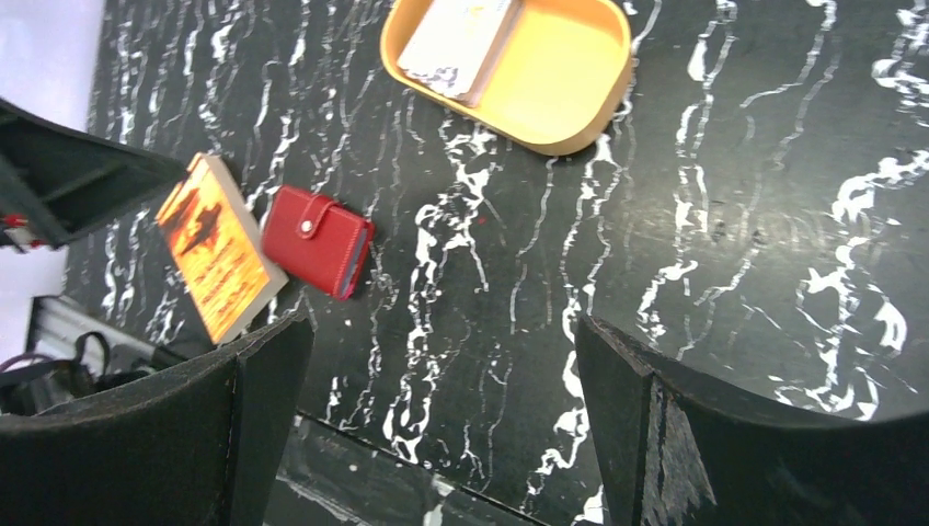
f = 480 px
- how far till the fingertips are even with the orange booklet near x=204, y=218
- about 0.281 metres
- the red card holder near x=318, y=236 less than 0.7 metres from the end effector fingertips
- yes
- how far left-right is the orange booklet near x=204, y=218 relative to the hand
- left by 0.264 metres
